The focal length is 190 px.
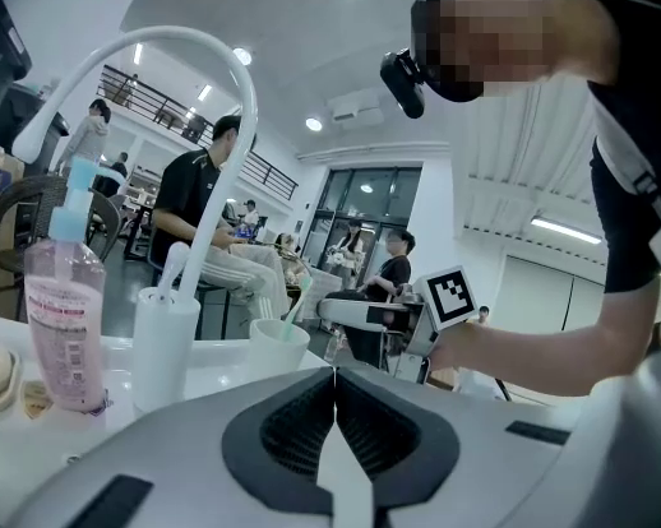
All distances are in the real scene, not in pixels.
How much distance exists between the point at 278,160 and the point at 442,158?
5.089 meters

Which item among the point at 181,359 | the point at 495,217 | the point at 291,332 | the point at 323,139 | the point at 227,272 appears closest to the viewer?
the point at 181,359

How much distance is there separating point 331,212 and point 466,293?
623.7cm

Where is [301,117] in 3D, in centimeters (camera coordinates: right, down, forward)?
(-87.0, -446.0, 506.6)

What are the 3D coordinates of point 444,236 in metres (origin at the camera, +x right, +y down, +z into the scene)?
(2.568, -0.631, 3.963)

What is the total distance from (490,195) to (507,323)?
8.727 ft

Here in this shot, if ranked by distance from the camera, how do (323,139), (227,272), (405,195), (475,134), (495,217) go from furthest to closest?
(323,139) → (405,195) → (495,217) → (475,134) → (227,272)

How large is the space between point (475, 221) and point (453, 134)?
2.483m

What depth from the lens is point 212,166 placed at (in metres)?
0.864

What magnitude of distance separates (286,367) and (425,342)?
0.560ft

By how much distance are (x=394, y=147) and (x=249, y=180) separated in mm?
4402

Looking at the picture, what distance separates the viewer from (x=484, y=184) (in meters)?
2.164

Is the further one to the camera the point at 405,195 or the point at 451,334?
the point at 405,195

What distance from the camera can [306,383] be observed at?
84mm

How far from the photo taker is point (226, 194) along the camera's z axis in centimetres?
15.2

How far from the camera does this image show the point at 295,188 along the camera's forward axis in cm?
696.5

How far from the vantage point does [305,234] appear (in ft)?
20.983

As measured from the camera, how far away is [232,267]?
885 mm

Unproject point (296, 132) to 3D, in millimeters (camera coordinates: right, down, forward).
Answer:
(-1128, -4440, 5729)

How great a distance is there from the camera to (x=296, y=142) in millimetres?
6260

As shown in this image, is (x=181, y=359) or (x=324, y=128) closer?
(x=181, y=359)

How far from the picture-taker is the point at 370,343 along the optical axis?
0.244 meters

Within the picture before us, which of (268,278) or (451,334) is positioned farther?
(268,278)
